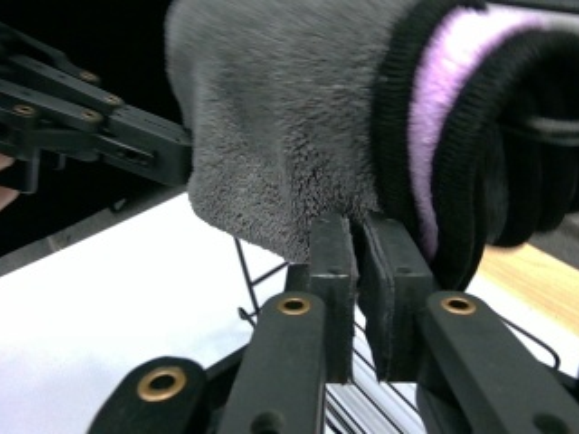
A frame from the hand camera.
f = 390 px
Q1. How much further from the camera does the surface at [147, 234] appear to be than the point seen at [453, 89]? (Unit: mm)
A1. 388 mm more distance.

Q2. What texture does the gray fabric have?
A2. It looks soft and fuzzy, with a short plush pile.

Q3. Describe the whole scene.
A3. Black gripper jaws hold a piece of plush fabric that is mostly gray, with black and light purple on the right. Another black mechanical arm or gripper reaches in from the left. Below are a white surface and a black wire rack, with a patch of light wood color at the right.

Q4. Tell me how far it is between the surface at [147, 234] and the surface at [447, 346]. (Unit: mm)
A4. Somewhere around 478 mm.

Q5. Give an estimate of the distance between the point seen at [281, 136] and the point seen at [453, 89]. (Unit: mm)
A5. Roughly 58 mm.

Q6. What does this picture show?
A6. A black gripper is pinching a fuzzy gray cloth with black and purple parts above a black wire rack on a white surface.

